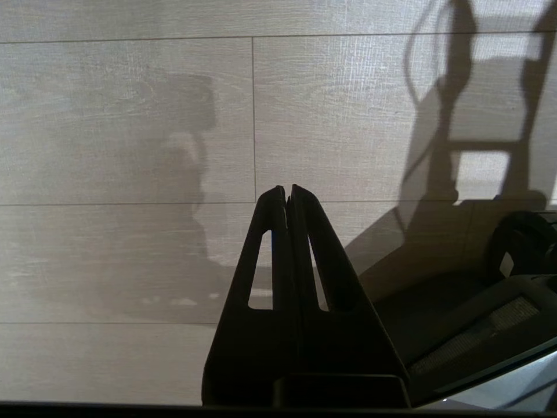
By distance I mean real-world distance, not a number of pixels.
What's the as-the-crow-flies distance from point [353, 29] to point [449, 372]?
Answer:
0.340 m
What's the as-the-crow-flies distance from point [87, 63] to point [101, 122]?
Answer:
0.065 m
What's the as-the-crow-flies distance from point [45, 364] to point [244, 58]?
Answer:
0.563 m
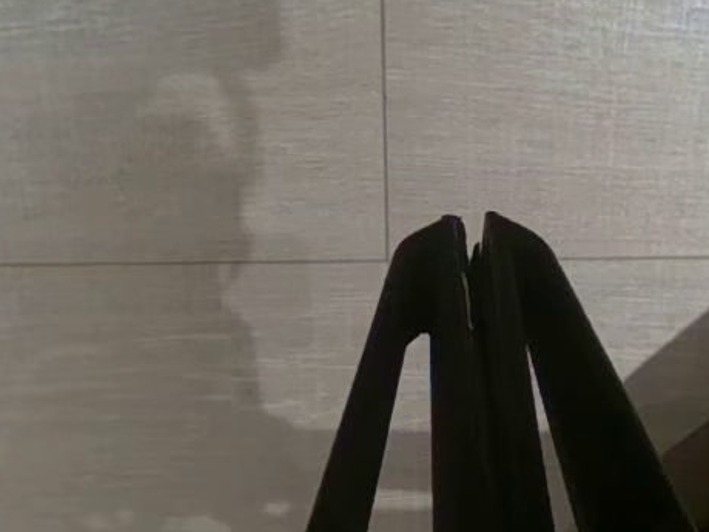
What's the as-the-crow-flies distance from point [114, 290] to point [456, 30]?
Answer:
0.206 m
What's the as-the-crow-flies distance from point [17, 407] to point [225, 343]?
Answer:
0.118 m
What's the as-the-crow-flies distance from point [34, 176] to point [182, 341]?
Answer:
0.106 m
